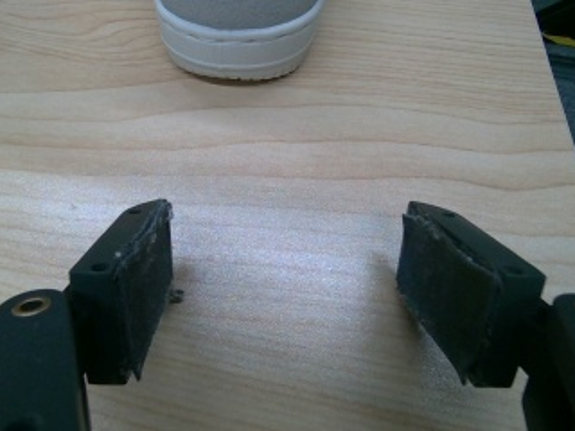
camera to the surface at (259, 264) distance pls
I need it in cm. about 10.9 cm
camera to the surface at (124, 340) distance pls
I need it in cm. about 6.0 cm
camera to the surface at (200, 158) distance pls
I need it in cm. about 12.4 cm
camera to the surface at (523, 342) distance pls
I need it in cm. about 7.1 cm
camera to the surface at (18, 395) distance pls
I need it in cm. about 4.1 cm
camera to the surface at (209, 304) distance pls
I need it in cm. about 10.2 cm
